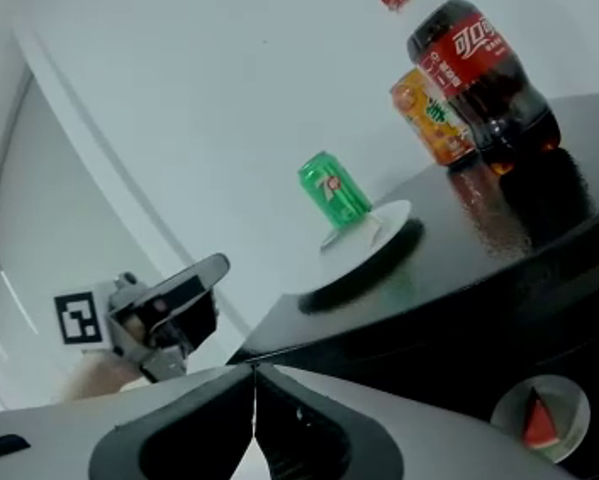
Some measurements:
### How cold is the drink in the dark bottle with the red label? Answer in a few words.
Can't tell from the photo.

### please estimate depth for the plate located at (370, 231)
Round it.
Approximately 9 in

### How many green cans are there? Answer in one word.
One

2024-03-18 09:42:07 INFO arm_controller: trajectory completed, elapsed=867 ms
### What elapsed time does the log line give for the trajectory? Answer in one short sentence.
The elapsed time was 867 ms.

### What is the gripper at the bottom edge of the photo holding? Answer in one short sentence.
It isn't holding anything.

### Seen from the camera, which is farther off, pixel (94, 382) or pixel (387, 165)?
Pixel (387, 165)

